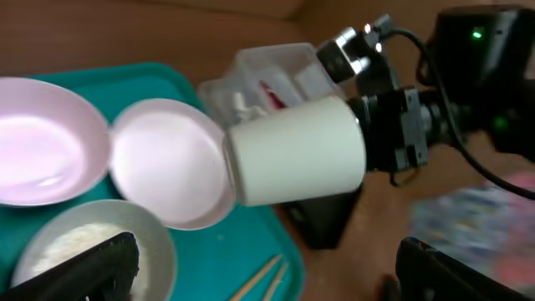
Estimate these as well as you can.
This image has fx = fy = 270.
- Looking at this photo, is the cup at (297, 163) farther from the camera than the plate at (171, 163)? (yes/no)
- No
- If you stretched a string from the plate at (171, 163) straight to the cup at (297, 163), how long would it be in centimetres?
- Around 23.8 cm
- What depth would a depth sensor at the camera report for the surface at (210, 41) in centimetres?
- Around 56.6 cm
- How far is the surface at (50, 259) away from the surface at (254, 213) in centimetres?
- Around 26.4 cm
- i need the depth for the surface at (232, 216)
(Unit: centimetres)
- Around 40.2 cm
